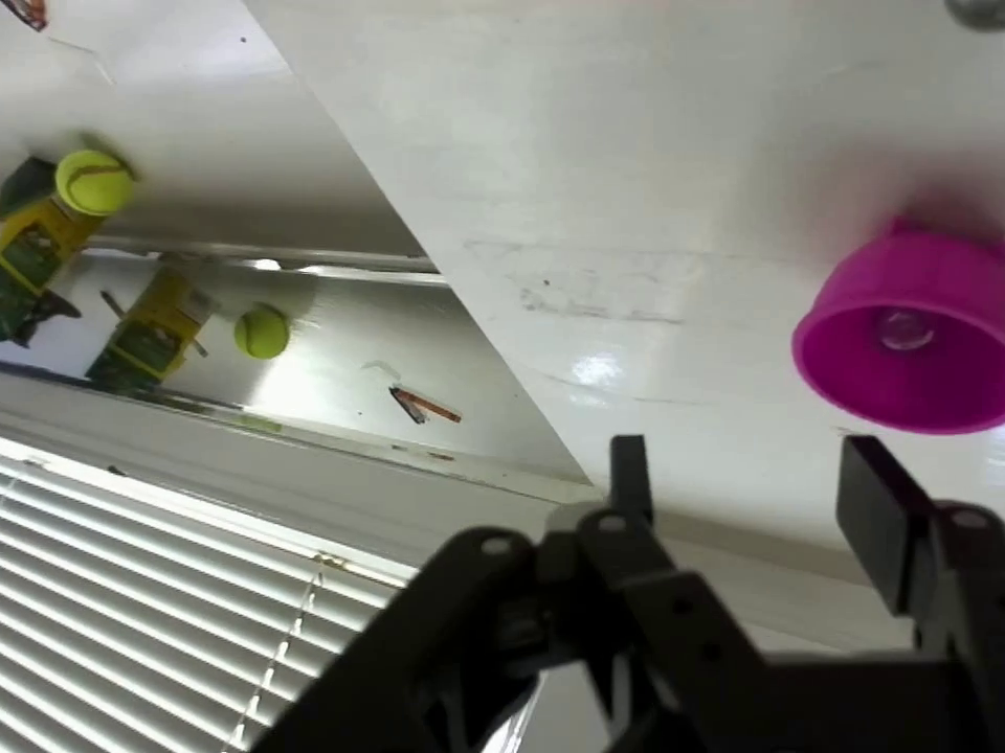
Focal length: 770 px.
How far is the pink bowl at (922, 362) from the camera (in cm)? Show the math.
Real size ≈ 5.8 cm
Opposite edges: (900, 429), (946, 226)
Size in the image = √((946 - 900)² + (429 - 226)²) = 208 px
Depth = focal length · real size / size in the image = 770 · 5.8 / 208 = 21.5 cm
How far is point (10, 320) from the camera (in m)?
0.853
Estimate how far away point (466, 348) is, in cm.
80.4
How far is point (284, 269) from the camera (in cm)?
80.9
